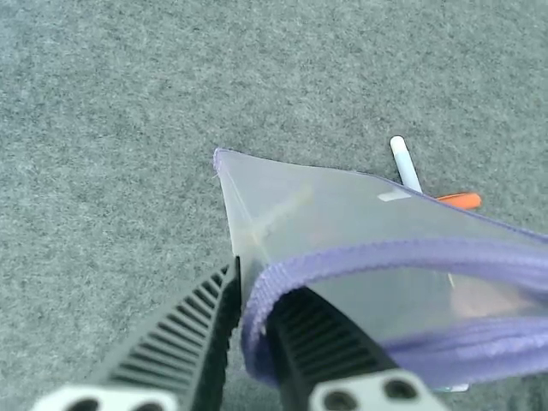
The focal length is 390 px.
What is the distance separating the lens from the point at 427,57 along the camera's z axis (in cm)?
35.9

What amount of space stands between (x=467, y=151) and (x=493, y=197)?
0.149 feet

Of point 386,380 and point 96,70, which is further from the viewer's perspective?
point 96,70

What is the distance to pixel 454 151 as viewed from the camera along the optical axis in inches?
13.38

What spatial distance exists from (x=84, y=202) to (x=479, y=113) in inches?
13.47

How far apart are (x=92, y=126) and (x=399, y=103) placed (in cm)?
25.3

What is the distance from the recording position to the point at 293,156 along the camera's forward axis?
31.1 centimetres

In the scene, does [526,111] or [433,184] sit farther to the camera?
[526,111]

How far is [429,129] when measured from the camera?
0.34 m

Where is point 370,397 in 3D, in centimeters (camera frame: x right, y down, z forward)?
(1.8, 3.6, 7.3)

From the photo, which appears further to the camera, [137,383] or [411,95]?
[411,95]

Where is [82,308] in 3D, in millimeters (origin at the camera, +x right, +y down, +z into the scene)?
(-126, 68, 258)

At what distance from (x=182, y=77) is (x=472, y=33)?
0.921ft

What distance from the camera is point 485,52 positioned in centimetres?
37.3

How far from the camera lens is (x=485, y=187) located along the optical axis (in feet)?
1.11

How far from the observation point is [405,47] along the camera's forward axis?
14.05 inches

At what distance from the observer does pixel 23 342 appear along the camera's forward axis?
0.809 feet
